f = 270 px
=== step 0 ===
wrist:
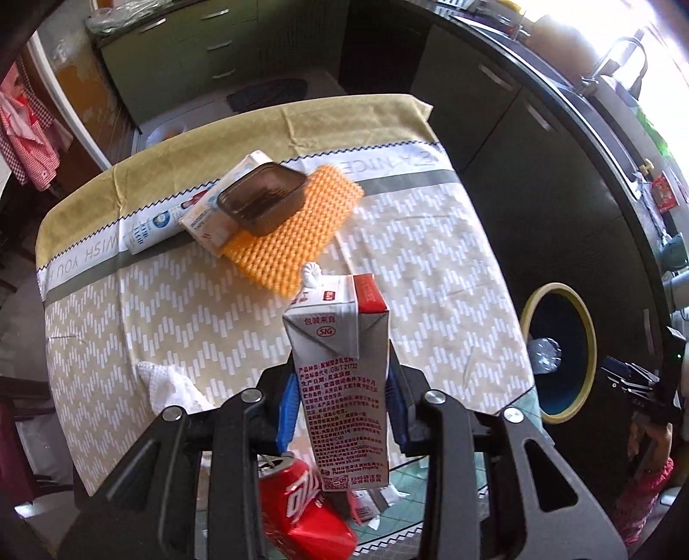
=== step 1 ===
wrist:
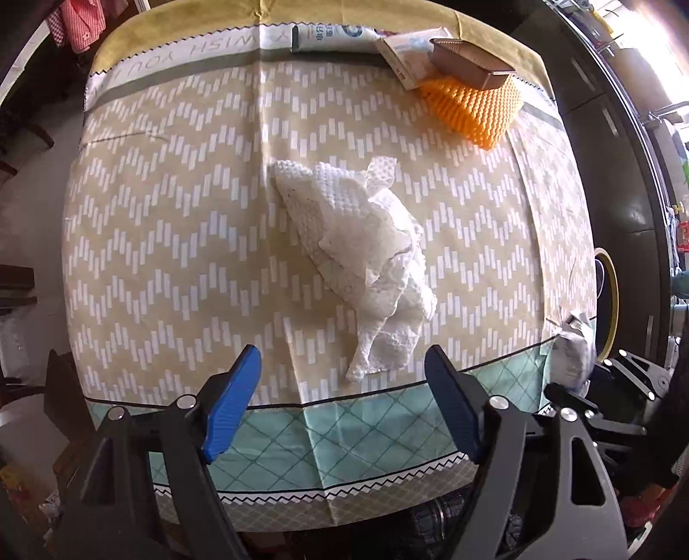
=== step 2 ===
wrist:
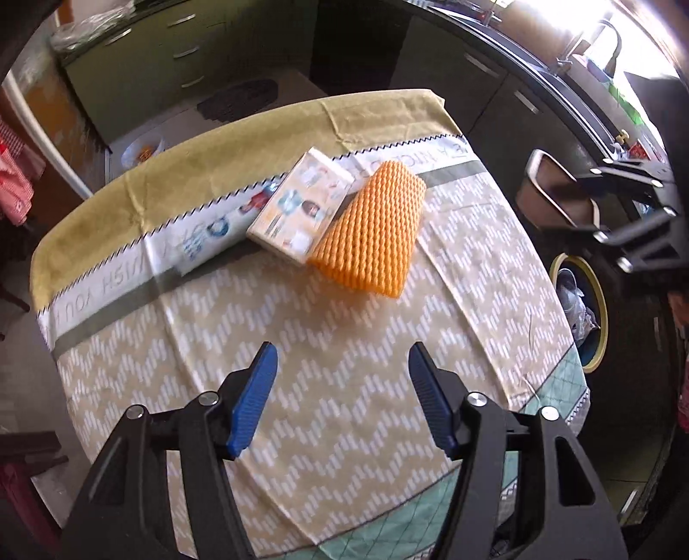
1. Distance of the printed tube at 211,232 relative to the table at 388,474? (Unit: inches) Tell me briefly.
Roughly 10.1 inches in a straight line.
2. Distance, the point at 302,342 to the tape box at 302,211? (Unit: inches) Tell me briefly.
Looks like 4.3 inches.
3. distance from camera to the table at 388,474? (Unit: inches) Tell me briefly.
7.3 inches from the camera.
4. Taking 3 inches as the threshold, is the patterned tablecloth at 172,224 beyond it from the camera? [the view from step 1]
Yes
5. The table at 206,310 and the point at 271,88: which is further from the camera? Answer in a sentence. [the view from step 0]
The point at 271,88 is further away.
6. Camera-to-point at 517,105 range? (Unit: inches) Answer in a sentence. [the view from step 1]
It's 7.4 inches away.
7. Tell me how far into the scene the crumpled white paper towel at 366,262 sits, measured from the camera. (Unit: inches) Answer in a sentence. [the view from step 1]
The camera is 5.5 inches from the crumpled white paper towel at 366,262.
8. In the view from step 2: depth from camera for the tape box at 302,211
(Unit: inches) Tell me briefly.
8.7 inches.
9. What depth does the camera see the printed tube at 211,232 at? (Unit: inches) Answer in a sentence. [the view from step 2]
It's roughly 7.7 inches from the lens.
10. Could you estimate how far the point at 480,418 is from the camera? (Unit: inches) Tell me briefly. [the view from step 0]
Roughly 2.6 inches.
